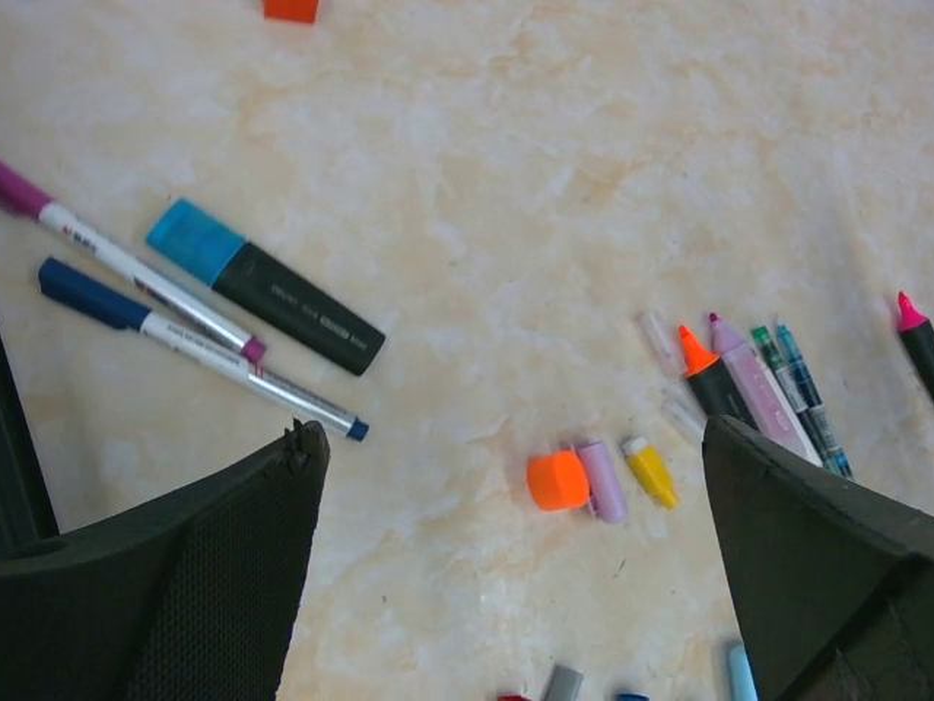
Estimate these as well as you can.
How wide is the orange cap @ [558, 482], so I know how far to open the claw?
28mm
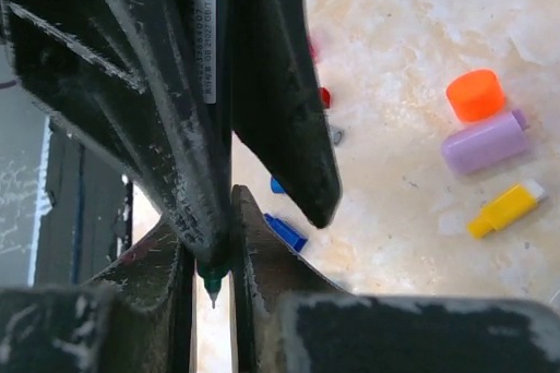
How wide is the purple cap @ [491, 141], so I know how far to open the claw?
22mm
